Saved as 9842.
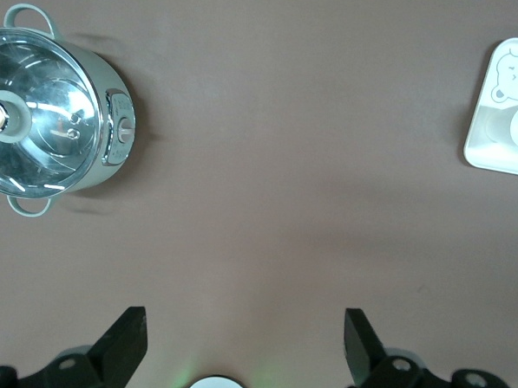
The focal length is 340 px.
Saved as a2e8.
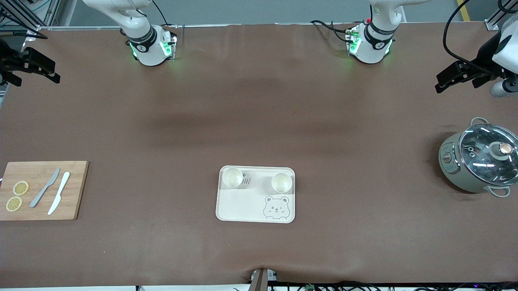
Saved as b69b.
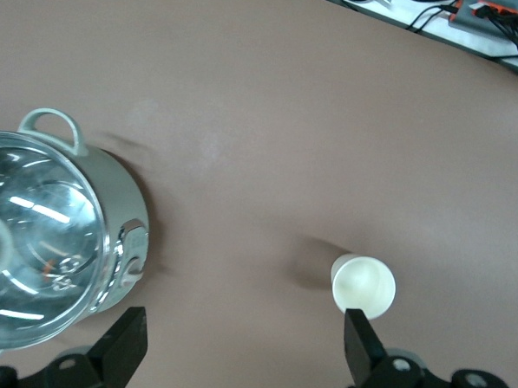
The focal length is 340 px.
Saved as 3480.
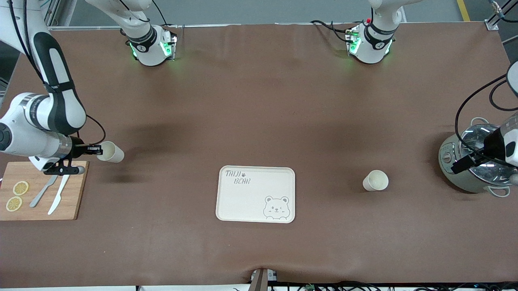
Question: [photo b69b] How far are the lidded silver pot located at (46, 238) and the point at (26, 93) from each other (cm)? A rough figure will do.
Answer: about 23 centimetres

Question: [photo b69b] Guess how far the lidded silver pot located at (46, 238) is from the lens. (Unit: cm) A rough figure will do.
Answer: about 46 centimetres

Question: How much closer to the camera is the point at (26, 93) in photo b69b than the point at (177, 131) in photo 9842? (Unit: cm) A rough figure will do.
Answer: 11 centimetres

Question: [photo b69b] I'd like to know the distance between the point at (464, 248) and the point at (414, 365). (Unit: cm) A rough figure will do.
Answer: about 46 centimetres

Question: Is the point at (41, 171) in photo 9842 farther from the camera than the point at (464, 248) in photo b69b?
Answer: yes

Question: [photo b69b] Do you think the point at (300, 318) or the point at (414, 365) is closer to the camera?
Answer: the point at (414, 365)

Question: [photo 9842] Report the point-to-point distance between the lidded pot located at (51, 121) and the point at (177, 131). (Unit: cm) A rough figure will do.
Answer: about 21 centimetres

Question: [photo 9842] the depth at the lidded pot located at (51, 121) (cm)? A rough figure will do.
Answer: about 58 centimetres

